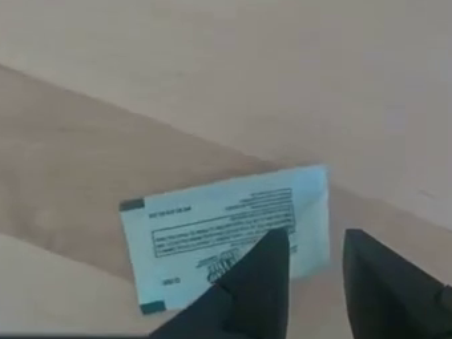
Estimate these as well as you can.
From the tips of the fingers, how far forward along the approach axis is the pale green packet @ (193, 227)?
1.3 centimetres

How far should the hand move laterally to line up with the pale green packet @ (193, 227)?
Left by 3.4 centimetres

